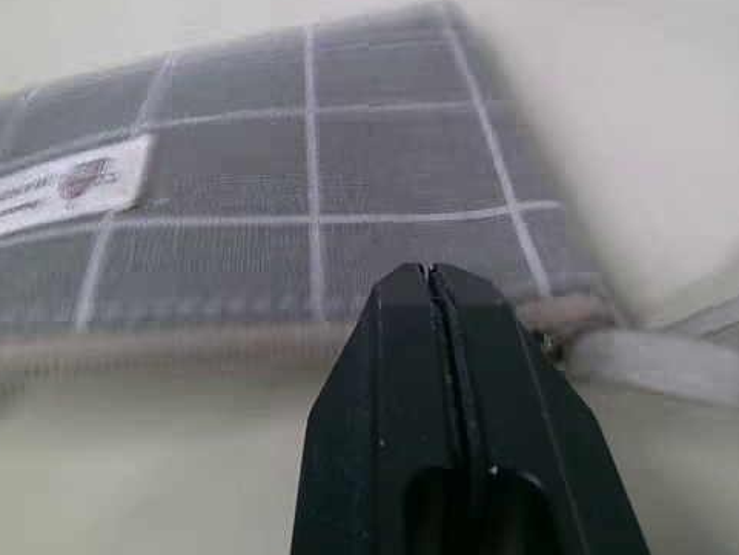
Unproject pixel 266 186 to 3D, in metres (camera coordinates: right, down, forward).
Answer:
(-0.021, -0.018, 0.120)

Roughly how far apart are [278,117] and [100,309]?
0.192ft

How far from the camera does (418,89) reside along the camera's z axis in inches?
5.45

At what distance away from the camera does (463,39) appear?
0.502 ft

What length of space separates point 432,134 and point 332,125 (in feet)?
0.072

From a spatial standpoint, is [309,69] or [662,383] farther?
[309,69]

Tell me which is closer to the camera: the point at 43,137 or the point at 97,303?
the point at 97,303

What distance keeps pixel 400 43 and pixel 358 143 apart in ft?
0.149

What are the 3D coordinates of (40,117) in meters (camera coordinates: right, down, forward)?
(-0.087, -0.042, 0.155)

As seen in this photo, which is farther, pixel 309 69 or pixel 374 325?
pixel 309 69

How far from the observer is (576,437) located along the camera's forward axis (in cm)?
6.3

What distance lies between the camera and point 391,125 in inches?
5.15

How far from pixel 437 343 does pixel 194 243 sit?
0.058 meters

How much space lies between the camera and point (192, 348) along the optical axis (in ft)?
0.321

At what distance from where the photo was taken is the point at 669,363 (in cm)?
9.2

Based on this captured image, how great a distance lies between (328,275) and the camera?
0.104 metres

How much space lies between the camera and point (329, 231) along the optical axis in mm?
111

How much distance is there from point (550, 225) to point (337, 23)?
9.7 centimetres

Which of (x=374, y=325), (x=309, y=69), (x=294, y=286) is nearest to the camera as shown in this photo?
(x=374, y=325)

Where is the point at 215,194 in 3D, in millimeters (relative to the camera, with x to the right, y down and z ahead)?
(-31, -17, 120)

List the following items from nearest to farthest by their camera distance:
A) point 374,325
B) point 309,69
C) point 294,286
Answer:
point 374,325 < point 294,286 < point 309,69

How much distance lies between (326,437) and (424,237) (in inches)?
2.11

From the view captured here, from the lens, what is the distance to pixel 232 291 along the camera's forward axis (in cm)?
10.2
